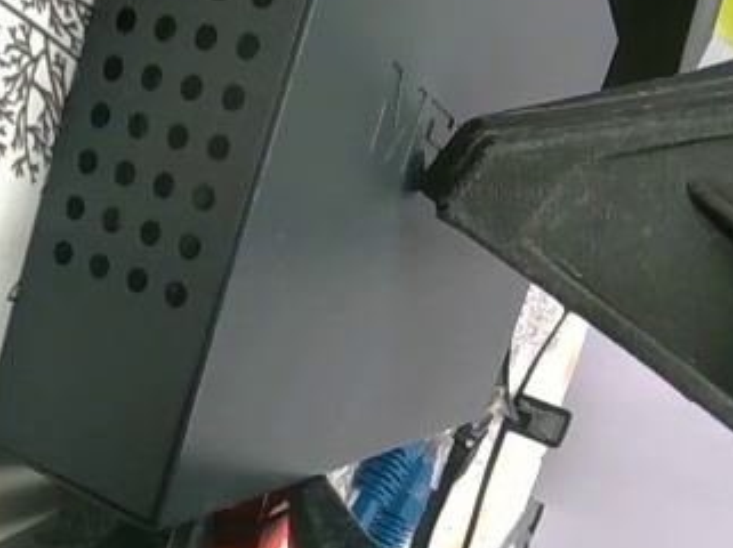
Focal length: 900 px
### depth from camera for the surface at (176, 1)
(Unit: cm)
9 centimeters

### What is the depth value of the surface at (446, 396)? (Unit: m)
0.19 meters

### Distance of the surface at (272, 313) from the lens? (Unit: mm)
99 millimeters

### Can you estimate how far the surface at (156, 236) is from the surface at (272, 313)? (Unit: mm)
16 millimeters

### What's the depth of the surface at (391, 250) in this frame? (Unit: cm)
13 centimeters

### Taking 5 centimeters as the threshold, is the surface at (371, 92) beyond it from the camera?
yep

